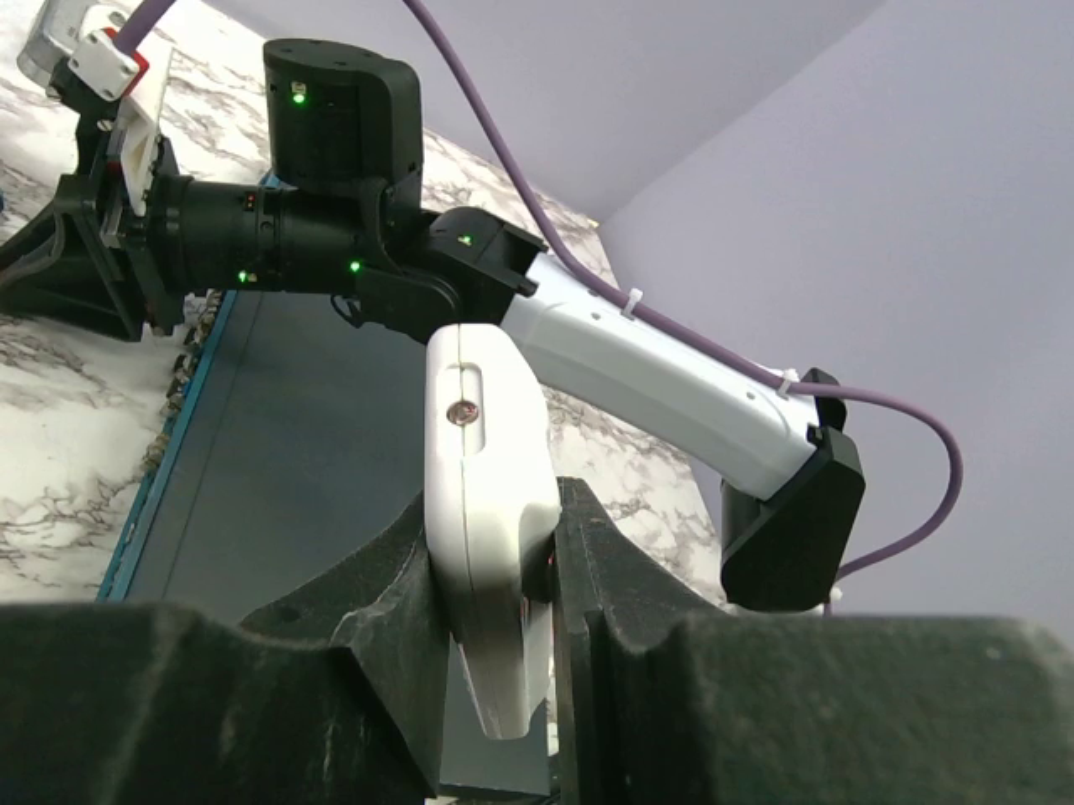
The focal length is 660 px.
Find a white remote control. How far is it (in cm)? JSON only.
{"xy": [487, 436], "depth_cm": 10.3}
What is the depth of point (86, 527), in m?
0.344
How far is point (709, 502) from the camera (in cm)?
93.2
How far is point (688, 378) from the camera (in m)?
0.340
